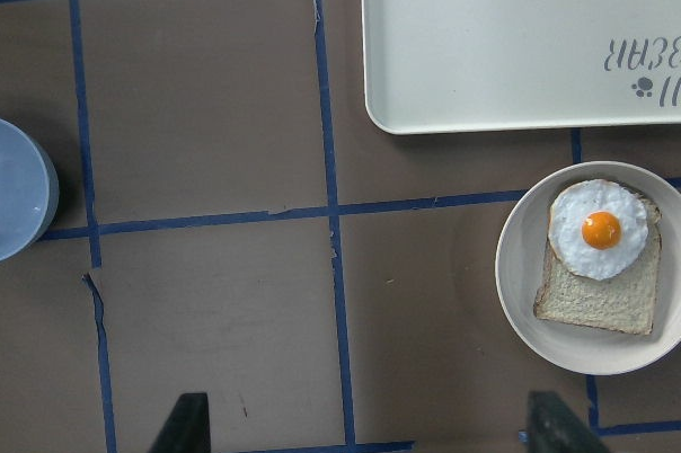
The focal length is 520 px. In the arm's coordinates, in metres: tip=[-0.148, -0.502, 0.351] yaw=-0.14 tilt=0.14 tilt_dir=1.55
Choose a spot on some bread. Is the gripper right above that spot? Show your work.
Bread: pixel (619, 303)
Where the gripper would land: (345, 285)
Error right in the picture ~ 0.257 m
Error up in the picture ~ -0.019 m
Picture right, in the arm's axes = (cos(yaw), sin(yaw)) = (cos(-0.14), sin(-0.14)) = (0.990, -0.140)
Picture up, in the arm's axes = (-sin(yaw), cos(yaw)) = (0.140, 0.990)
Move = error right * picture right + error up * picture up = 0.257 * (0.990, -0.140) + (-0.019) * (0.140, 0.990) = (0.252, -0.055) m
Goal = tip + move = (-0.148, -0.502) + (0.252, -0.055) = (0.104, -0.557) m
Length of the move = sqrt(0.252**2 + (-0.055)**2) = 0.258 m
Lined up (within 0.02 m)? 0.258 >= 0.02, so no
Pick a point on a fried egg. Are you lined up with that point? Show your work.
Fried egg: pixel (597, 228)
Where the gripper would land: (345, 285)
Error right in the picture ~ 0.228 m
Error up in the picture ~ 0.051 m
Picture right, in the arm's axes = (cos(yaw), sin(yaw)) = (cos(-0.14), sin(-0.14)) = (0.990, -0.140)
Picture up, in the arm's axes = (-sin(yaw), cos(yaw)) = (0.140, 0.990)
Move = error right * picture right + error up * picture up = 0.228 * (0.990, -0.140) + 0.051 * (0.140, 0.990) = (0.233, 0.019) m
Goal = tip + move = (-0.148, -0.502) + (0.233, 0.019) = (0.085, -0.483) m
Length of the move = sqrt(0.233**2 + 0.019**2) = 0.234 m
Lined up (within 0.02 m)? 0.234 >= 0.02, so no
